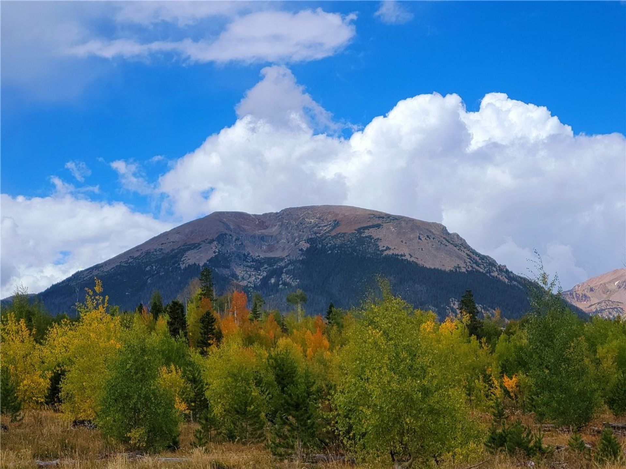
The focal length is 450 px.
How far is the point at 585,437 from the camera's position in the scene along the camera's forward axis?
37.2 metres

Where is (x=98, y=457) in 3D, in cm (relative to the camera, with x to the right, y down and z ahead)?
(-1192, 1243, 2494)

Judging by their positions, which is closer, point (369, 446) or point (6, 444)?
point (369, 446)

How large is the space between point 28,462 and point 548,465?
2276 centimetres

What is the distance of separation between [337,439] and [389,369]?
34.1ft

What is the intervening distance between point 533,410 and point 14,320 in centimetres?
5943

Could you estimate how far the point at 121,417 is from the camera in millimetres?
29938

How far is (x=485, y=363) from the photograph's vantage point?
64562mm

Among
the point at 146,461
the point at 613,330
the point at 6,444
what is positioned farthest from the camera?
the point at 613,330

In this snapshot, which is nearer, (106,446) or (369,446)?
(369,446)

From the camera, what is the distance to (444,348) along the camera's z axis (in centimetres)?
5091

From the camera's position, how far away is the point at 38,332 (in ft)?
250

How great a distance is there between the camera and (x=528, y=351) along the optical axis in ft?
134

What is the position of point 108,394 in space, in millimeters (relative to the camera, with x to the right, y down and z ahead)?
(-14133, 11092, 30922)

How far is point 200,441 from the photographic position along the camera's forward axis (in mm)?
29734

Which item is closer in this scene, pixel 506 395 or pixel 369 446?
pixel 369 446

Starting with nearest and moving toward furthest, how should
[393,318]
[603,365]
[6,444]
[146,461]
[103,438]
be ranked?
[146,461], [393,318], [6,444], [103,438], [603,365]

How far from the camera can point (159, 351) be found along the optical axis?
55906 millimetres

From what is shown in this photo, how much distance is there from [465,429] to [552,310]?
82.8 feet

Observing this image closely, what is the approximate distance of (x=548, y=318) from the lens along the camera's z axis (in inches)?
1540

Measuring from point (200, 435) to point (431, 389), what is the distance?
64.5ft

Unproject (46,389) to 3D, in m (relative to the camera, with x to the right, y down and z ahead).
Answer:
(-27.80, 16.14, 46.69)

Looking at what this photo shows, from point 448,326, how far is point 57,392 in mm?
52261
